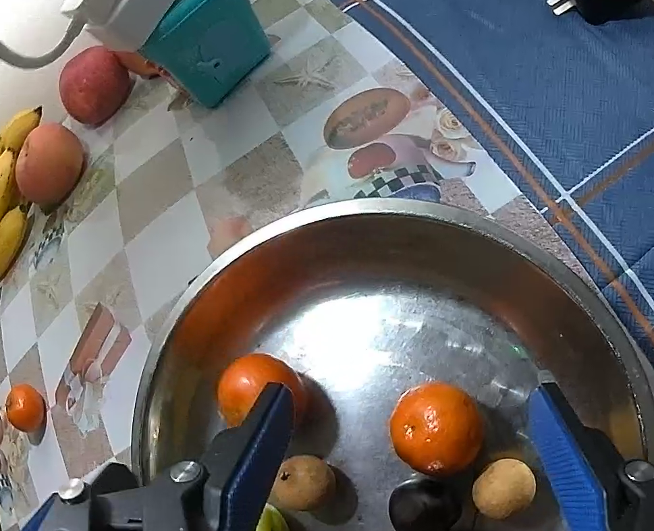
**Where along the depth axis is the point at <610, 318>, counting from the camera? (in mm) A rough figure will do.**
124 mm

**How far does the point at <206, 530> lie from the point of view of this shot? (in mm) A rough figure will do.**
62 mm

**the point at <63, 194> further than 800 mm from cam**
no

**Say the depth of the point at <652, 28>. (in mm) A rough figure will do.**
188 mm

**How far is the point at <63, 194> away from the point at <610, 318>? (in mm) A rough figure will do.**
412 mm

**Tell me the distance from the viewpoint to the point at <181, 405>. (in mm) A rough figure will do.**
196 mm

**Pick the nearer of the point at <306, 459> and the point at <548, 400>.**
the point at <548, 400>

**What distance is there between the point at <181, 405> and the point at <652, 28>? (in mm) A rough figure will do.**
384 mm

